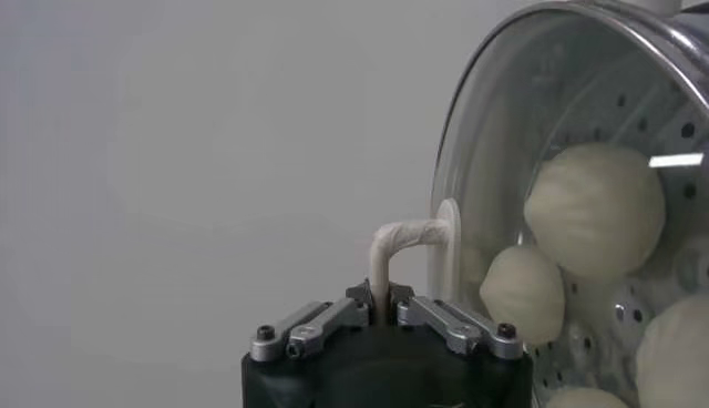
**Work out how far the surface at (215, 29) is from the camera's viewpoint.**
Maybe 50.5 cm.

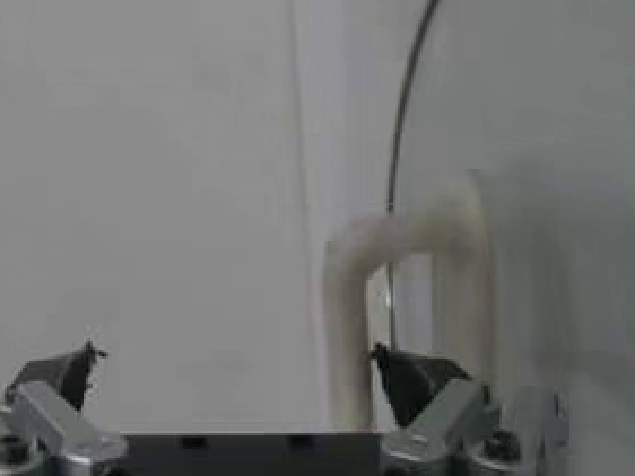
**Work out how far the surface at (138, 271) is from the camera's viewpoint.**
Maybe 56.8 cm.

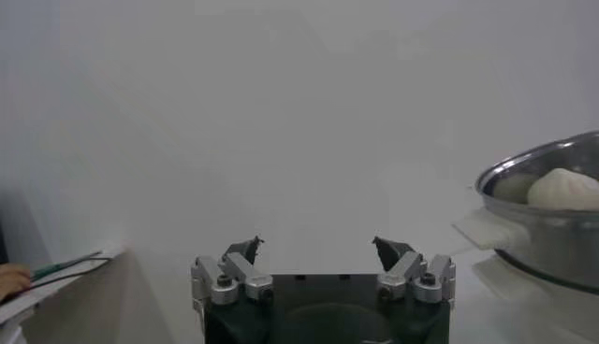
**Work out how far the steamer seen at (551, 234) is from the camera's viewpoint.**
Maybe 27.2 cm.

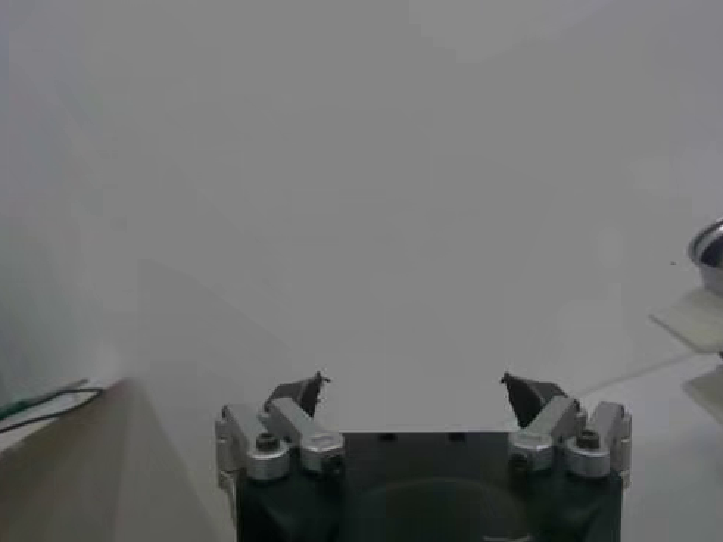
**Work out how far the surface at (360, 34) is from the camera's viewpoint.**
Maybe 60.8 cm.

